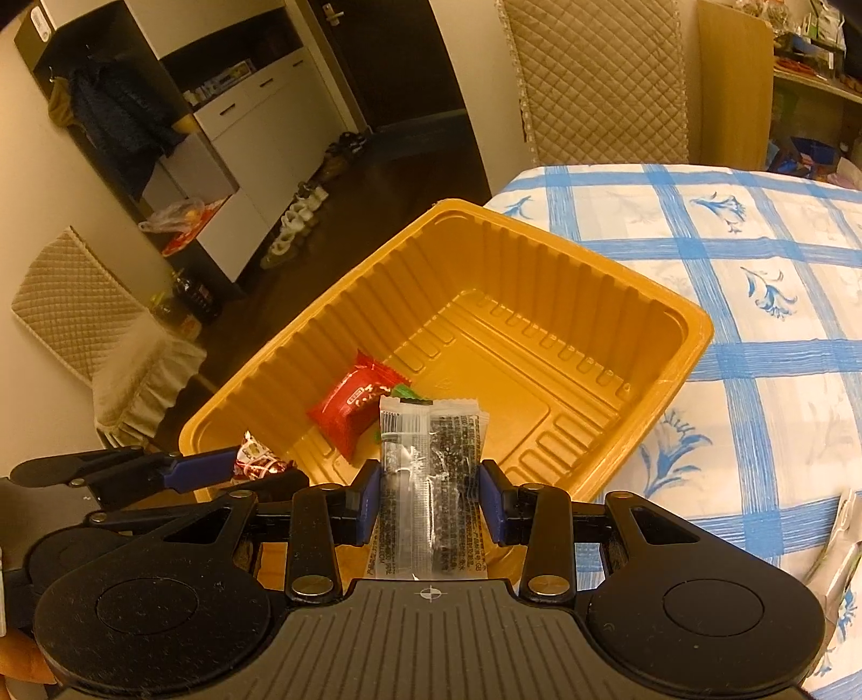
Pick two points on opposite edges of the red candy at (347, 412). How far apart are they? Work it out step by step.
Physical size: about 6.3 cm
Edges: (327, 438), (385, 365)
Apparent size = sqrt((385 - 327)^2 + (438 - 365)^2) = 93 px
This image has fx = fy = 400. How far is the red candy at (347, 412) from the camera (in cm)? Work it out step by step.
Distance = focal length * physical size / apparent size = 400 * 6.3 / 93 = 27.1 cm
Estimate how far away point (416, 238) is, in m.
0.282
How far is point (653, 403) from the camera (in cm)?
16.0
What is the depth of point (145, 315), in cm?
129.2
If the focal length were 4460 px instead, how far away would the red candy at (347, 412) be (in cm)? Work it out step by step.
Distance = focal length * physical size / apparent size = 4460 * 6.3 / 93 = 302.1 cm
